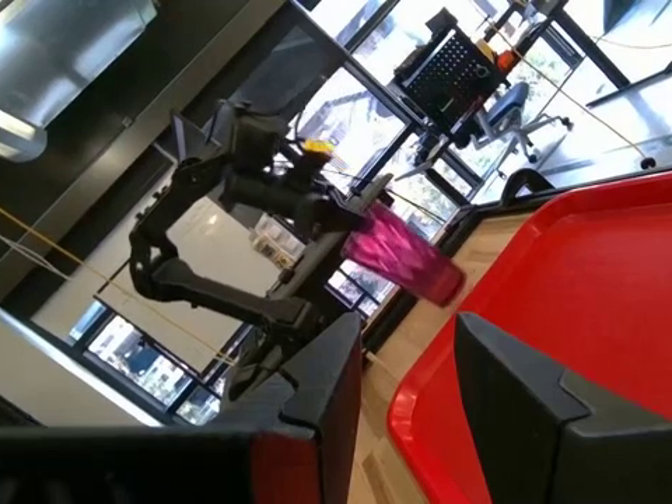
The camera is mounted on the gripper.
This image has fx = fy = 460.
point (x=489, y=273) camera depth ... 56.7 cm.
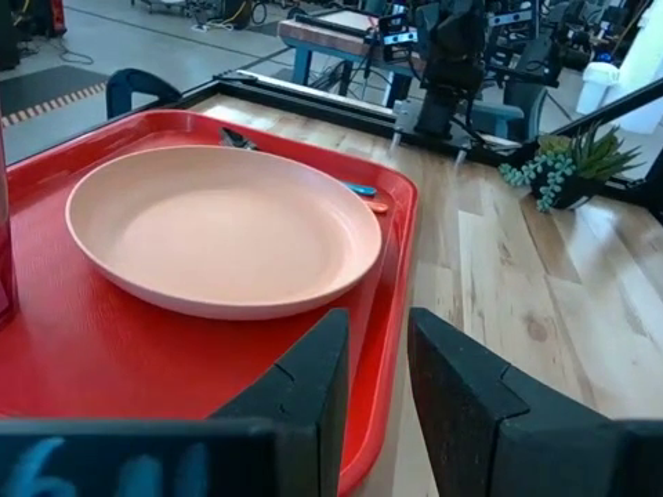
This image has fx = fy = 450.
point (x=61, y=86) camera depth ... 312.8 cm.
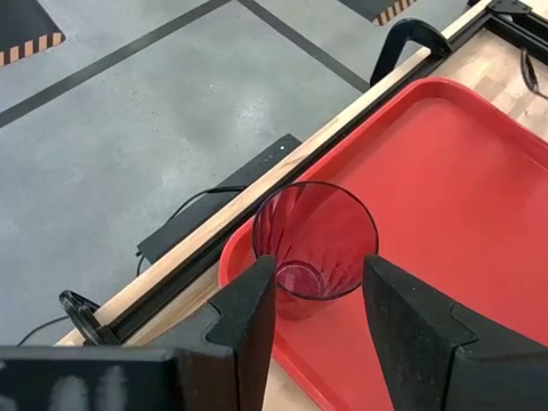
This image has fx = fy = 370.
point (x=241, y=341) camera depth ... 6.0 cm.
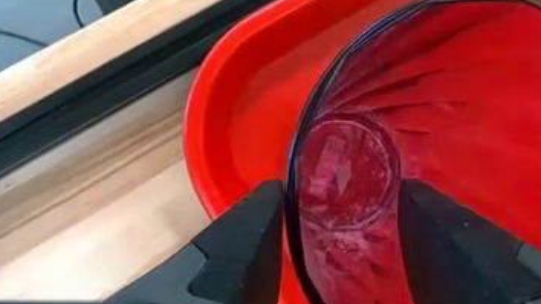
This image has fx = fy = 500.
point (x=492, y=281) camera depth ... 6.5 cm.
